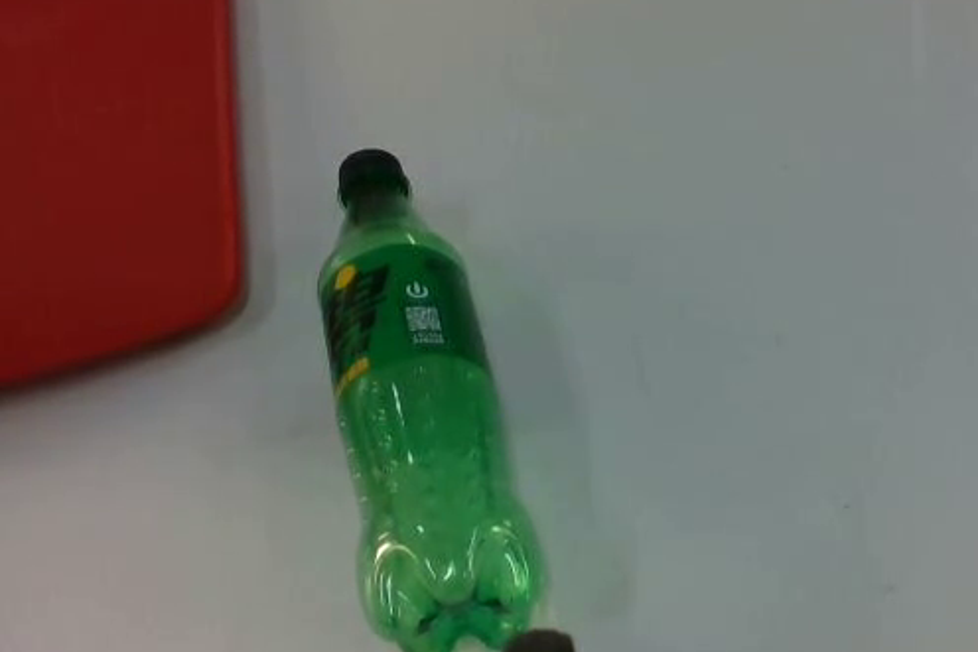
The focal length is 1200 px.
### How wide is the green bottle, so I know how far to open the claw, in centimeters? A rough figure will do.
Best guess: 6cm.

### ok so the green bottle and the white table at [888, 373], which one is further away from the camera in this shot
The white table is farther.

### Calculate the distance from the red tray at [109, 115] to the green bottle at [419, 412]. Give it in centimeters. A rough figure will do.
Around 31cm, point to point.

### i need the depth for the red tray
Give it in centimeters. A rough figure will do.
62cm from the camera.

